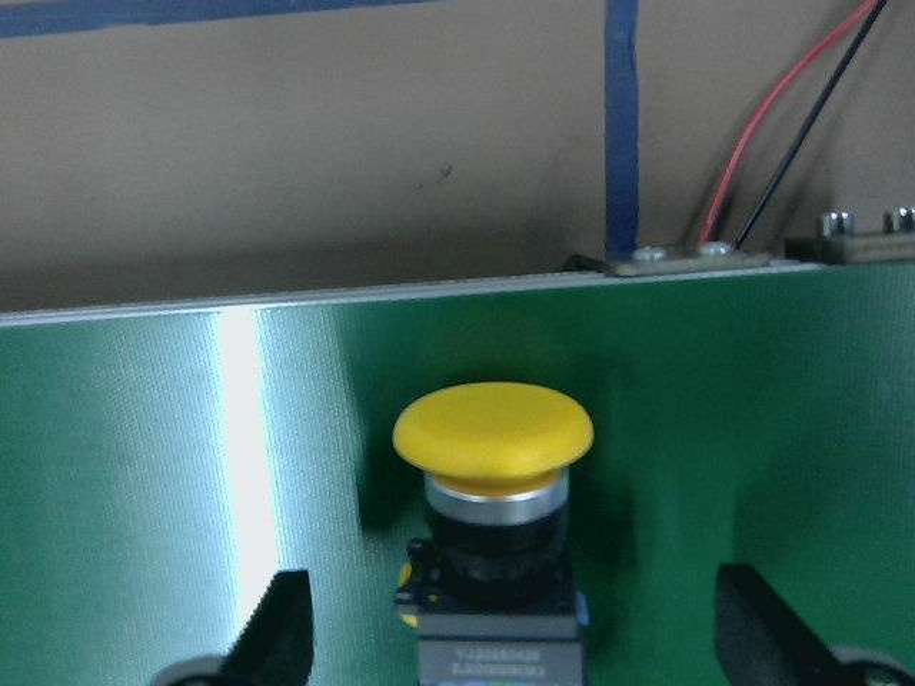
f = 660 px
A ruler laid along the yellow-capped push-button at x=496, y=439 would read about 41 millimeters.
